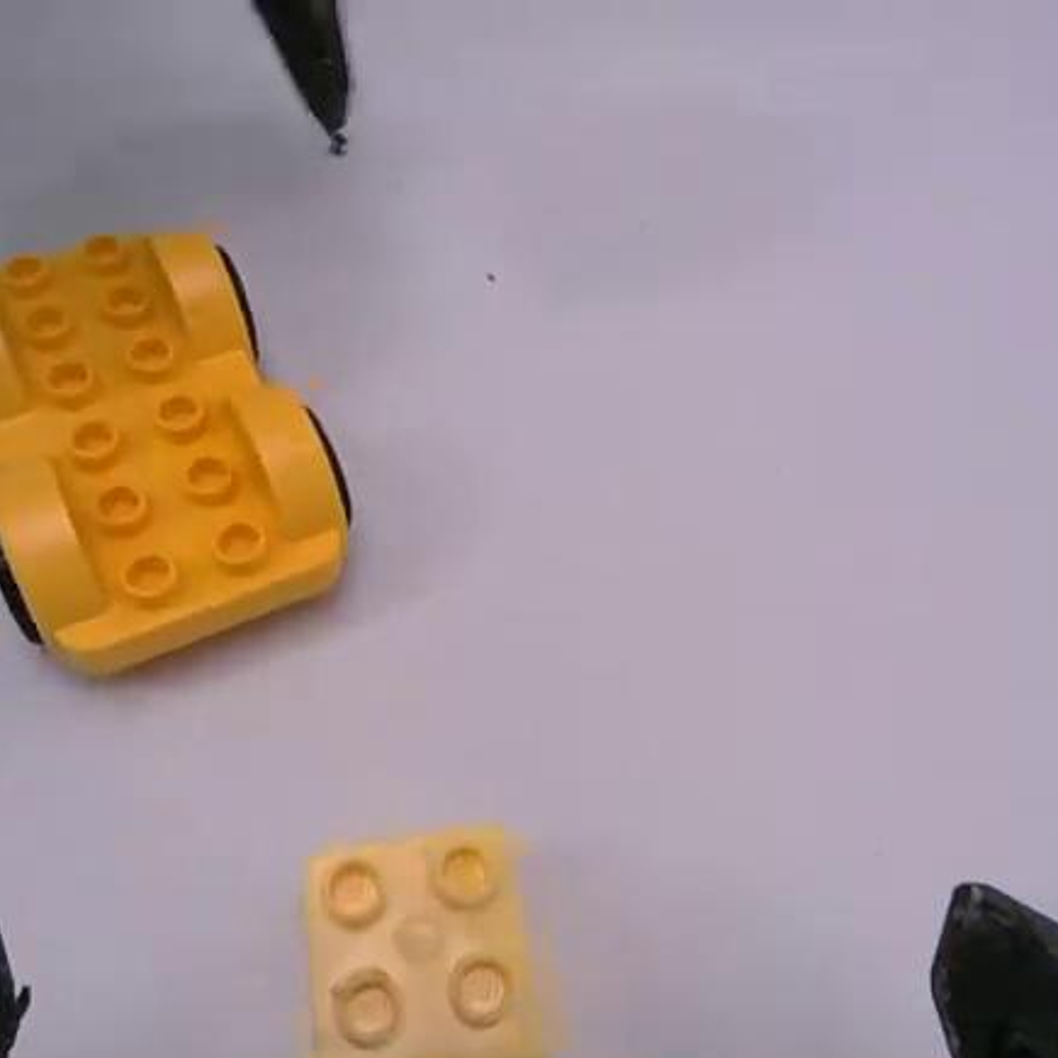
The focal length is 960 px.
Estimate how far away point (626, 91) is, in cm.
28.3
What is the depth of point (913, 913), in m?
0.16
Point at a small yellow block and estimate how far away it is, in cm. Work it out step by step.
Position in the image: (429, 1025)
Endpoints: (312, 1002), (536, 996)
Apparent size = sqrt((536 - 312)^2 + (1002 - 996)^2) = 224 px
Real size ≈ 3.0 cm
Distance = focal length * real size / apparent size = 960 * 3.0 / 224 = 12.9 cm
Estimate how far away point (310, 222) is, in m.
0.24
